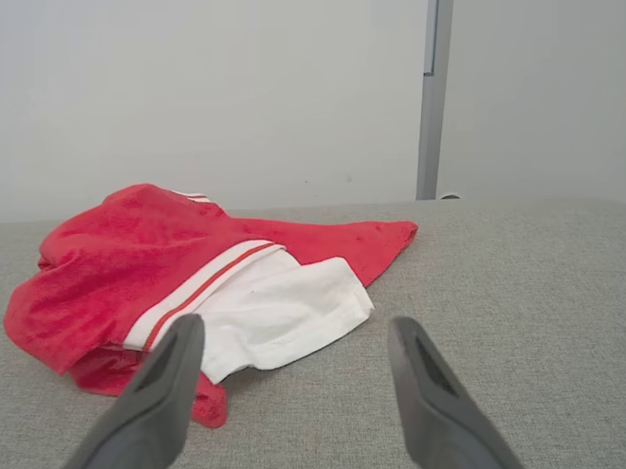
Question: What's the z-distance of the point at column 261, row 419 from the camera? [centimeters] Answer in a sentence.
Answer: The point at column 261, row 419 has a depth from the camera of 24.5 centimetres.

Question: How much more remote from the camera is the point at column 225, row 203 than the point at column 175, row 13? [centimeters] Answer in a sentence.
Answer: How much farther the point at column 225, row 203 is than the point at column 175, row 13 from the camera: 10.9 centimetres.

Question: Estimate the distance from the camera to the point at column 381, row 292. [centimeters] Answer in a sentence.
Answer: Relative to the camera, the point at column 381, row 292 sits at a depth of 34.3 centimetres.

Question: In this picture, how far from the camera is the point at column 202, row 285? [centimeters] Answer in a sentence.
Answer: Seen from the camera, the point at column 202, row 285 lies at a depth of 30.0 centimetres.

